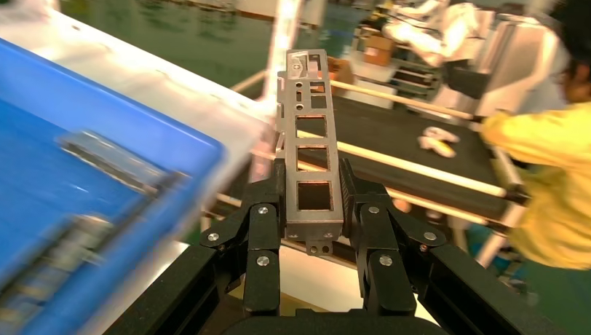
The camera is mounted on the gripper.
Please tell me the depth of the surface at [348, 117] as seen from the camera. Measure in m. 1.485 m
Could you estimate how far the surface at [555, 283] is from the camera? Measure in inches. 78.1 in
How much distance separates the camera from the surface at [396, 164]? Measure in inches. 41.6 in
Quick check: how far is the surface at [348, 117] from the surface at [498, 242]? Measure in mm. 777 mm
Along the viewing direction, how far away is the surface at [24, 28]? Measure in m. 0.536 m
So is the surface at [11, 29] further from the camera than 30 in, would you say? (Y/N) N
